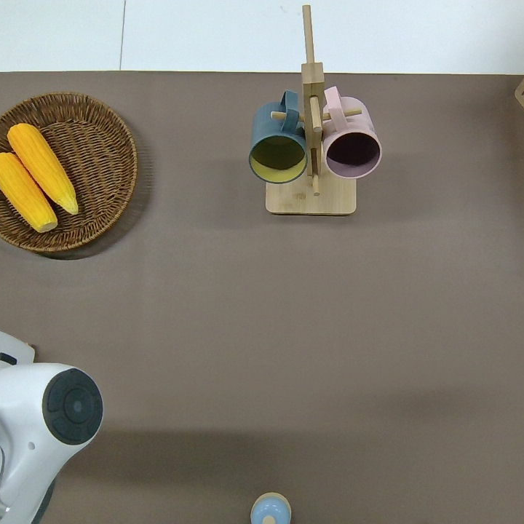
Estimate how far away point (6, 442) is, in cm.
46.5
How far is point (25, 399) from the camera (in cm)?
46.1
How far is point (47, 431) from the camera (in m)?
0.452
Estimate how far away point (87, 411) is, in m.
0.487
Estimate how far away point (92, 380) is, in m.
0.506
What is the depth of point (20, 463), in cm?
44.4
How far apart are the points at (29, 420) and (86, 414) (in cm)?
4.8
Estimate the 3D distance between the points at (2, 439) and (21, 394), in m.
0.047
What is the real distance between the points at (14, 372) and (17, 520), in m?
0.135
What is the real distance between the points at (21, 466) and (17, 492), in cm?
2.3
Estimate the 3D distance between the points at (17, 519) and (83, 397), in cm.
11.2
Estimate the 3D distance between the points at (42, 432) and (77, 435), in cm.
3.0
